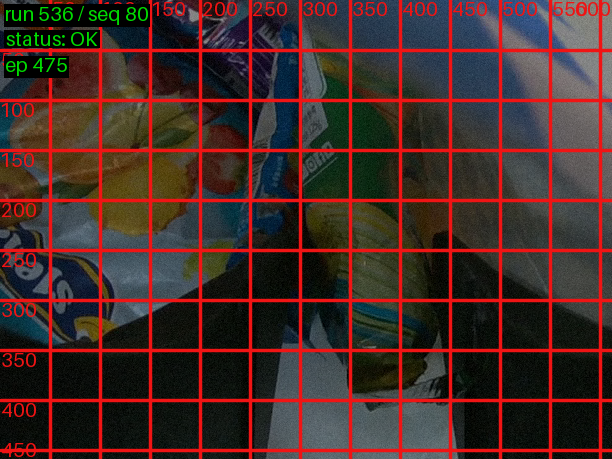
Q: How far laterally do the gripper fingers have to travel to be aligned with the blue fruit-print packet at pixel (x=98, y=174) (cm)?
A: left 10.4 cm
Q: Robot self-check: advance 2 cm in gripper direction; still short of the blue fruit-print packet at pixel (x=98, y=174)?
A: yes
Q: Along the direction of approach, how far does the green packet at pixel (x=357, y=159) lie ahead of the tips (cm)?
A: 1.0 cm
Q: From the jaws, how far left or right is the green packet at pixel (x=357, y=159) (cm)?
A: left 0.1 cm
